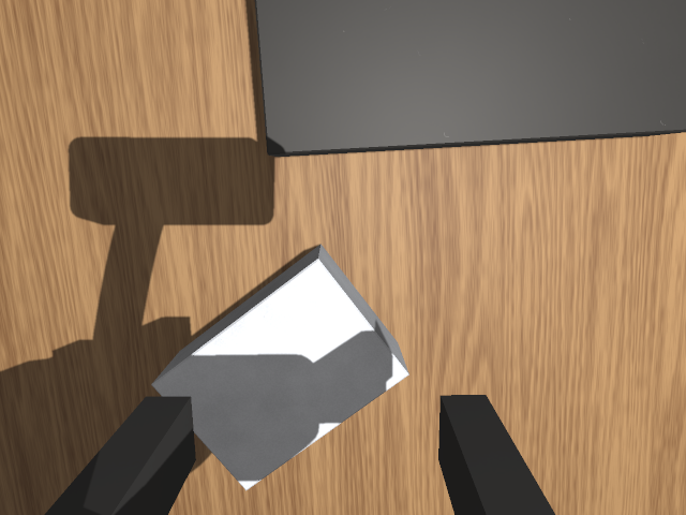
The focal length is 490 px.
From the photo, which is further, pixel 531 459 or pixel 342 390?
pixel 531 459

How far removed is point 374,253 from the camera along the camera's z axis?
261 millimetres

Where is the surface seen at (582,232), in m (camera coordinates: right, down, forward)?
(0.128, -0.013, 0.261)

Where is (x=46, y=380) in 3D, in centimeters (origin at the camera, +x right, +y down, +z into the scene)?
(-16.4, 6.8, 27.1)

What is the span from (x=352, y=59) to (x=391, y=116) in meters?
0.029

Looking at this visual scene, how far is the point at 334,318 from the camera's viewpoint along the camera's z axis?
221 mm

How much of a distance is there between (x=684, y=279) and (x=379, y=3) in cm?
21.7

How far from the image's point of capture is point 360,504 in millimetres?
288

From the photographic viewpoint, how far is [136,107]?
246 millimetres

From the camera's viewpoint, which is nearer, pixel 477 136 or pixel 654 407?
pixel 477 136

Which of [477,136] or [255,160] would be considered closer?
[477,136]

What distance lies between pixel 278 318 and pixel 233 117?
0.105m

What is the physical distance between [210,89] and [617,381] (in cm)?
27.2

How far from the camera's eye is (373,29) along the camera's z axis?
0.202 metres

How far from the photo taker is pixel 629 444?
284 mm

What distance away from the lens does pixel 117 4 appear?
0.778 ft

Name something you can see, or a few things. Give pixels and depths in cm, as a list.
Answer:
- box (284, 368): 22.5 cm

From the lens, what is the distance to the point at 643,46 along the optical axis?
20.5cm
